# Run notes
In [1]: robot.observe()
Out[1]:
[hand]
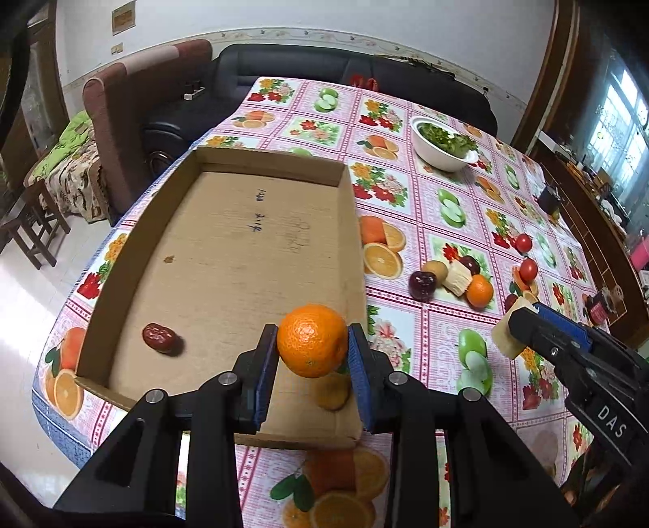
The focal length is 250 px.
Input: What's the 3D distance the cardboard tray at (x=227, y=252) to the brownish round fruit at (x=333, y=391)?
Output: 15.7 centimeters.
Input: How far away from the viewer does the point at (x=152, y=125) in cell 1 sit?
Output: 94.1 centimeters.
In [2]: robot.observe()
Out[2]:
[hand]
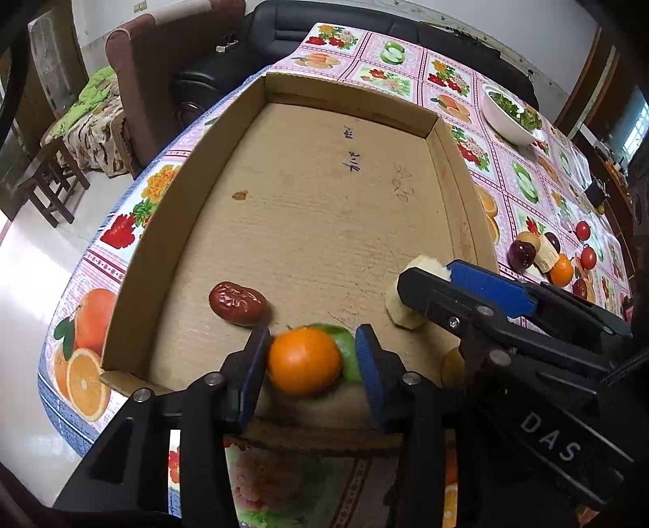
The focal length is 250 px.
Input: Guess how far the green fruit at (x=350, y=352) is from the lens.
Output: 12.0 centimeters.
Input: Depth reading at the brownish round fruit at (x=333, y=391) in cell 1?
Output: 15.4 centimeters.
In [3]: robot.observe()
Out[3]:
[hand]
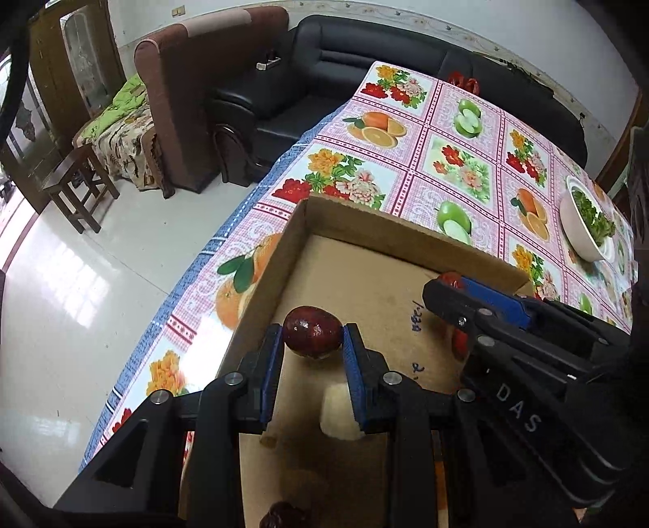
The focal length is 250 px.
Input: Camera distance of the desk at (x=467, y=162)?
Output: 26.6 centimeters.
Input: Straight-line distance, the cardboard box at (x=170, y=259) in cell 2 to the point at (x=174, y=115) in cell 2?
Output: 135.6 centimeters.
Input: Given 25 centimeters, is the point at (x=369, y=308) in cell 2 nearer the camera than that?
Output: Yes.
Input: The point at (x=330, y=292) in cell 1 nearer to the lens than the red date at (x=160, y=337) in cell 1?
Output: No.
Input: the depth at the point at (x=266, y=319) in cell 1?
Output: 19.7 centimeters.
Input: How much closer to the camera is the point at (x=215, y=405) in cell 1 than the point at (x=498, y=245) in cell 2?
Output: 12.5 centimeters.
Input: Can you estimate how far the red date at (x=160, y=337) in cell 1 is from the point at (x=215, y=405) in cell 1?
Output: 12.5 centimeters.
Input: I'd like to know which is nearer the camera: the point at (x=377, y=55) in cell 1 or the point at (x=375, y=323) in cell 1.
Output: The point at (x=375, y=323) in cell 1.
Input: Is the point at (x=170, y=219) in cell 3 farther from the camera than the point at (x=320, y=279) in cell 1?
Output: Yes.
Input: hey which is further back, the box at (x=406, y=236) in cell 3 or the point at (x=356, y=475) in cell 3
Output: The box at (x=406, y=236) in cell 3.
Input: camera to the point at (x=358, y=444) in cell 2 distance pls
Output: 8.2 centimeters.
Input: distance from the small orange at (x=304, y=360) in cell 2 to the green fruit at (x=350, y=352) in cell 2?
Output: 3.0 centimeters.
